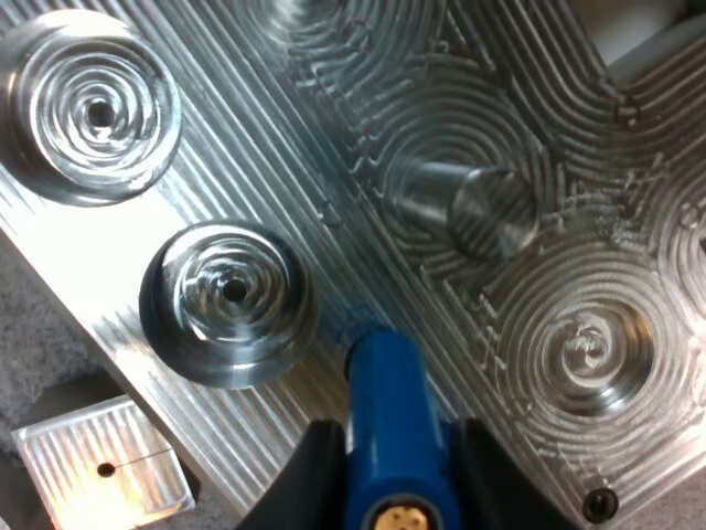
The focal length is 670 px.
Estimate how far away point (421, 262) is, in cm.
16.1
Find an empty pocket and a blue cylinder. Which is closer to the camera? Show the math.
Empty pocket: pixel (228, 305), depth ≈ 16.2 cm
Blue cylinder: pixel (395, 435), depth ≈ 10.0 cm
Comparison: 10.0 < 16.2
Closer: blue cylinder
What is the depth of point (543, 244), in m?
0.164
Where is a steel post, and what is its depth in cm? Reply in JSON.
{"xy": [481, 209], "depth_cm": 11.6}
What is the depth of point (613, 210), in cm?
16.5
